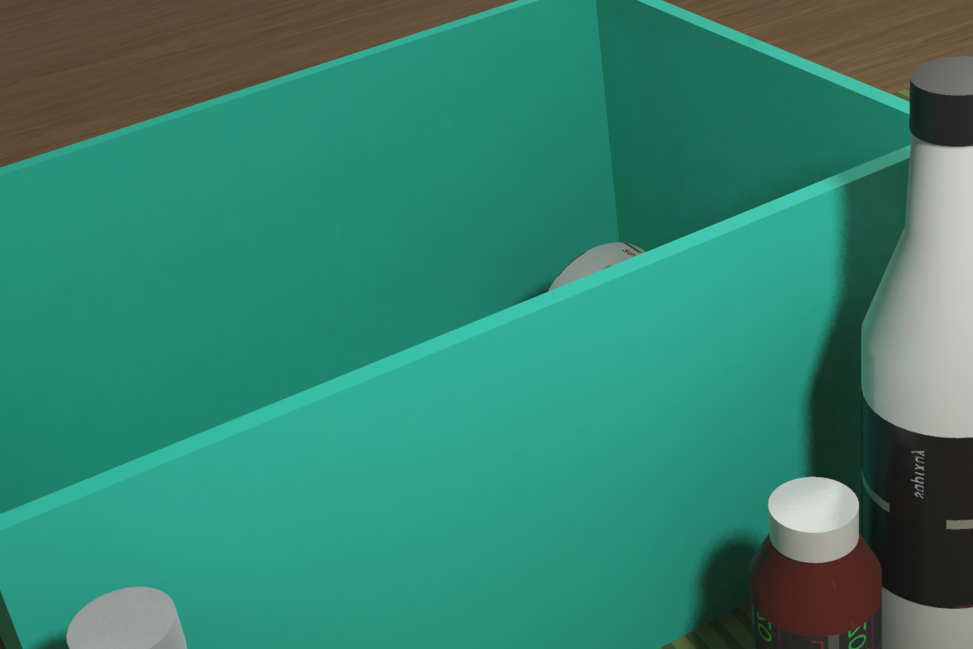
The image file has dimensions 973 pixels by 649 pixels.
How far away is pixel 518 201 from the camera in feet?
2.64

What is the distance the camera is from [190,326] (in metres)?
0.74

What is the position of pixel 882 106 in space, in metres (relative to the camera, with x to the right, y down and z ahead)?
(0.156, -0.086, 0.611)

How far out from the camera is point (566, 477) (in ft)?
1.79

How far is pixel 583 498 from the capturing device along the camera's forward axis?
0.56 m

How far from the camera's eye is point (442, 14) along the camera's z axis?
12.239 ft

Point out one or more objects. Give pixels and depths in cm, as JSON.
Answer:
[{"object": "bottle", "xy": [815, 572], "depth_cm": 51.8}]

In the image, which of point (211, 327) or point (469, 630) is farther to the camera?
point (211, 327)

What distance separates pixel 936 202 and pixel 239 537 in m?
0.24

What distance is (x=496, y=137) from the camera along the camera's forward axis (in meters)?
0.78

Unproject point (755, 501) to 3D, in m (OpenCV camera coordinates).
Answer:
(0.105, 0.069, 0.603)

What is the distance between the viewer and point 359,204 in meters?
0.76

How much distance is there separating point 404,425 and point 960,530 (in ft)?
0.64

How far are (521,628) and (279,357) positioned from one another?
252 millimetres

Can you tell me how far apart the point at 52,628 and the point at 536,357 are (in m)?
0.17

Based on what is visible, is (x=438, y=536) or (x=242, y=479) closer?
(x=242, y=479)

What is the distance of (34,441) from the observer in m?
0.72

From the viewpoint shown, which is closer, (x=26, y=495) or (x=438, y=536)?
(x=438, y=536)
